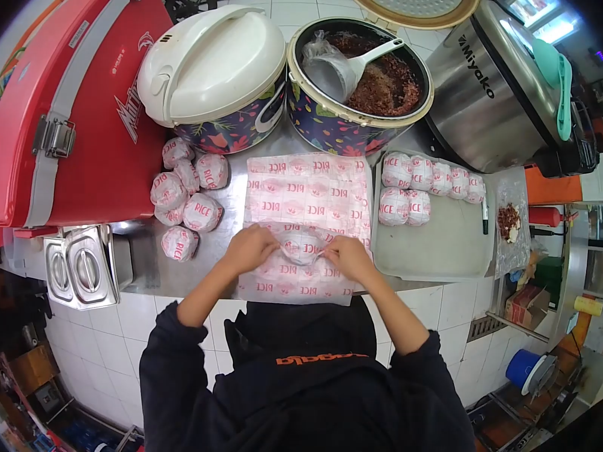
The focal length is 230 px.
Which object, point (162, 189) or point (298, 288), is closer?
point (162, 189)

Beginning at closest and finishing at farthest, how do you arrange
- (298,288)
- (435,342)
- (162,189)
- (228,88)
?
(228,88), (435,342), (162,189), (298,288)

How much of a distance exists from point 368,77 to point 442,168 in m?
0.267

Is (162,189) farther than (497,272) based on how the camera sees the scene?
No

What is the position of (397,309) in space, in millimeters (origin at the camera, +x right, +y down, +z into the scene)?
(167, 141, 356)

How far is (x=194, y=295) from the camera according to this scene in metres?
0.339

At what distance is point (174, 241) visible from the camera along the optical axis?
42.4cm

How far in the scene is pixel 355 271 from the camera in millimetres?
386

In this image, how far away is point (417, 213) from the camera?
45.4 cm

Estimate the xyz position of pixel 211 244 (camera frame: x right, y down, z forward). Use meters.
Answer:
(-0.195, 0.039, 0.476)

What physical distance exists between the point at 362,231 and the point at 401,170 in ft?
0.517

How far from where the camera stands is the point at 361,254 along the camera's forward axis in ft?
1.319

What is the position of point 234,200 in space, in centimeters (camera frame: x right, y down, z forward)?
(-14.3, -5.5, 48.3)

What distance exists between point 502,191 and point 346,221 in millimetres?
538

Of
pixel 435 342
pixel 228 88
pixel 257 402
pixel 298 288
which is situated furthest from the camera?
pixel 298 288

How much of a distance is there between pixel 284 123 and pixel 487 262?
0.669 m

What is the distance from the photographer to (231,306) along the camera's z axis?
0.596m

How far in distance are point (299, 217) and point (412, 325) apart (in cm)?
30.3

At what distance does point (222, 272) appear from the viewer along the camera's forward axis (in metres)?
0.363

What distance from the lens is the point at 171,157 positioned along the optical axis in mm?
424

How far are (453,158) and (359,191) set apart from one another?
291 mm

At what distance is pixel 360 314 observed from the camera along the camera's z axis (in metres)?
0.500
